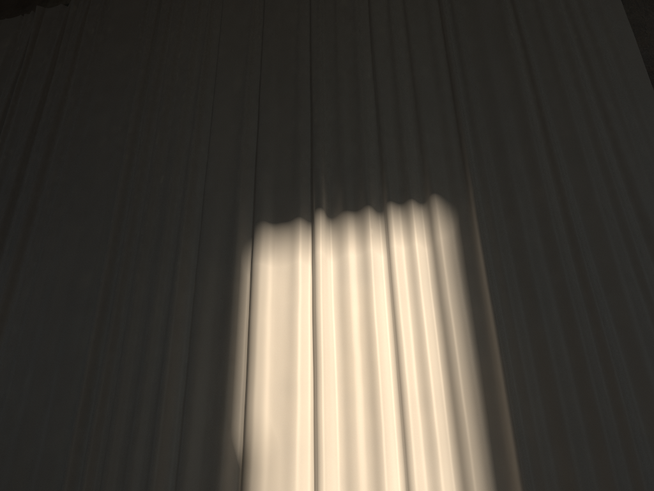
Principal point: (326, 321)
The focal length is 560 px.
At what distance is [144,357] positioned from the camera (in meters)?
4.90

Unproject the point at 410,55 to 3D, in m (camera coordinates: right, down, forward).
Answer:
(0.84, -2.67, 5.64)

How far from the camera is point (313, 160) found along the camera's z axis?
17.4 feet

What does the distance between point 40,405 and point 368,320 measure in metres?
3.03

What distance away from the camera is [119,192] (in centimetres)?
579

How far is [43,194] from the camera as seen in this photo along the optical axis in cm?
619

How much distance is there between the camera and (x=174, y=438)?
15.1 ft

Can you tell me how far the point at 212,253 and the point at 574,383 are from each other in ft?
10.7

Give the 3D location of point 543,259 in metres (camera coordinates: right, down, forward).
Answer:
(1.70, -0.49, 4.40)

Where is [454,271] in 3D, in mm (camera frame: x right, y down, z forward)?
(1033, -406, 4551)

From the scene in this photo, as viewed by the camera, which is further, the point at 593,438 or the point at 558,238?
the point at 558,238

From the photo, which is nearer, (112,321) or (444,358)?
(444,358)

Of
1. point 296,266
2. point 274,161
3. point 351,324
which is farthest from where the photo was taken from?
point 274,161

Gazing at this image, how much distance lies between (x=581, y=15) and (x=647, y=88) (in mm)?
1079

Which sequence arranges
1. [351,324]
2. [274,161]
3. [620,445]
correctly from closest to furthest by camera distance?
[620,445] → [351,324] → [274,161]

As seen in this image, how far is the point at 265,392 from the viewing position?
4496 millimetres

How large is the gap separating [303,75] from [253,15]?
1296 mm

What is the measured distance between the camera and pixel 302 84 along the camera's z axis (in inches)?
230

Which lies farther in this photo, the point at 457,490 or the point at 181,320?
the point at 181,320

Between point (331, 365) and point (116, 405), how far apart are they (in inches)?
74.1

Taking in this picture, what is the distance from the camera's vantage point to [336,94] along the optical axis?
5.69 meters

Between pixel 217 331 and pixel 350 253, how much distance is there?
1.34 m

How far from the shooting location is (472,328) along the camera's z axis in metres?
4.32
